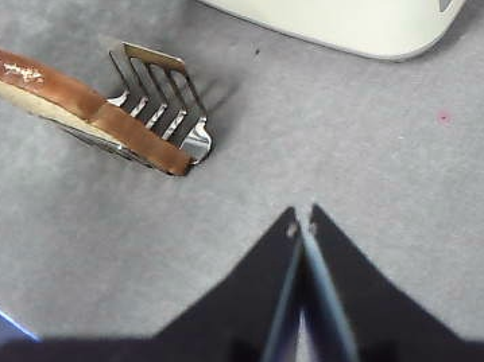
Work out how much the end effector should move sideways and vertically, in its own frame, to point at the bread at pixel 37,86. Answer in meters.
Go 0.141 meters left and 0.035 meters down.
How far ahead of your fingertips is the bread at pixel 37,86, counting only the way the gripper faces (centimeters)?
Around 19.9 centimeters forward.
